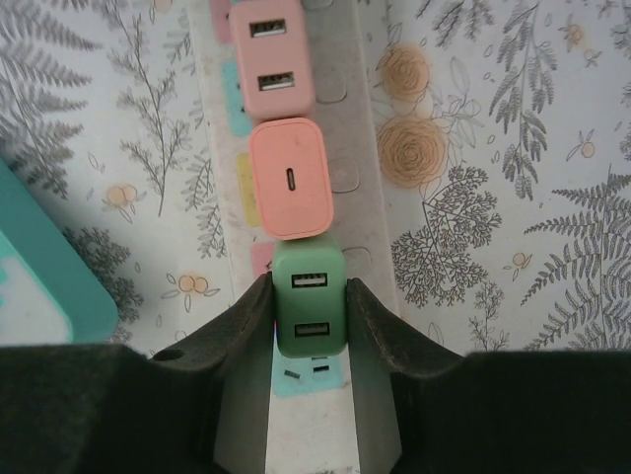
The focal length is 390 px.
Please report the distance between the lens and the teal triangular block at (x=38, y=268). 0.173 m
Please report the distance between the lens and the power strip at (x=357, y=149). 0.186 m
Please report the distance between the lens and the orange plug at (x=291, y=178). 0.141 m
Please report the distance between the lens and the spot at (x=299, y=40). 0.136 m
Please report the distance between the lens and the green plug at (x=310, y=316). 0.137 m
Please report the distance between the lens and the pink plug at (x=274, y=57). 0.136 m
